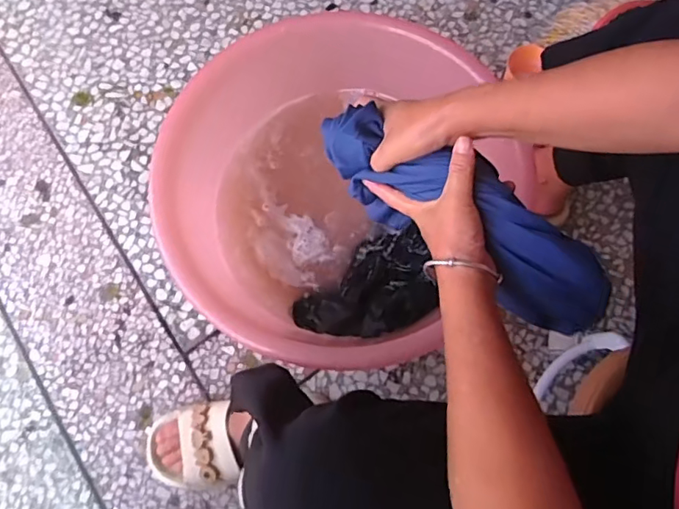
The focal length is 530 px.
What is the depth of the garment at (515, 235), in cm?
52.0
